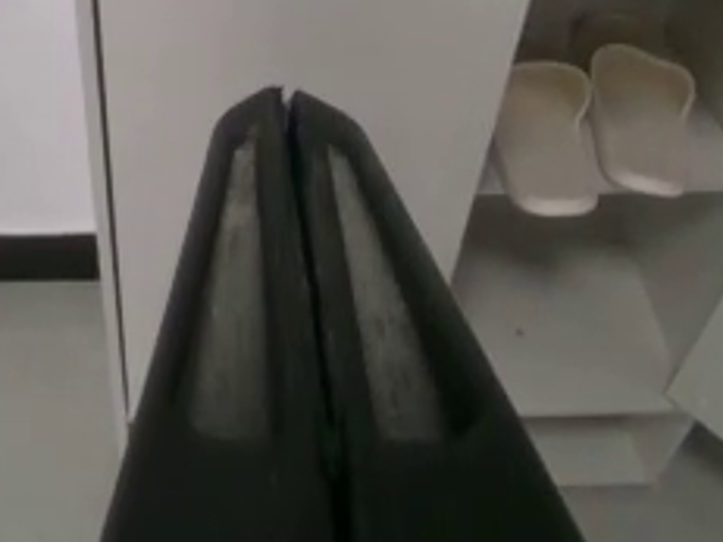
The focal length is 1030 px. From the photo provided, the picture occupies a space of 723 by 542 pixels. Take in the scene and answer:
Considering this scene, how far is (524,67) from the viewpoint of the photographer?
0.795 m

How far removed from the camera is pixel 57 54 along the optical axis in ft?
2.756

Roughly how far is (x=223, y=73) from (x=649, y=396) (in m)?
0.526

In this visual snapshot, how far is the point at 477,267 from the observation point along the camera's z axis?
3.211 ft

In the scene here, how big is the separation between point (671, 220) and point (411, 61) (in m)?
0.425

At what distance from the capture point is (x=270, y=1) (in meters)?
0.525

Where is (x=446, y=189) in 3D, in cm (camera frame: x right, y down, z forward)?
(5.0, -5.3, 66.8)

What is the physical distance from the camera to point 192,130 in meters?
0.580

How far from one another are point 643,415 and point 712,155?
0.276 metres

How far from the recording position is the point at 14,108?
88.6cm

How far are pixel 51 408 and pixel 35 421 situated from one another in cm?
1.9

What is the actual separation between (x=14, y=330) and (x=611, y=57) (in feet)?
2.025

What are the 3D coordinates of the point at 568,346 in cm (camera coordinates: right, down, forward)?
(17.3, 6.2, 94.6)

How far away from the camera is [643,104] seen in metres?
0.825

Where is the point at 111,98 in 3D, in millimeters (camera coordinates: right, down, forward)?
(-138, -94, 550)

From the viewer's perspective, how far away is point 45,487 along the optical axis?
0.929 metres

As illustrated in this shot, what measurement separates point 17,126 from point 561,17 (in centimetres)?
48.4

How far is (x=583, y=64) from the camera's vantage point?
85.9 centimetres
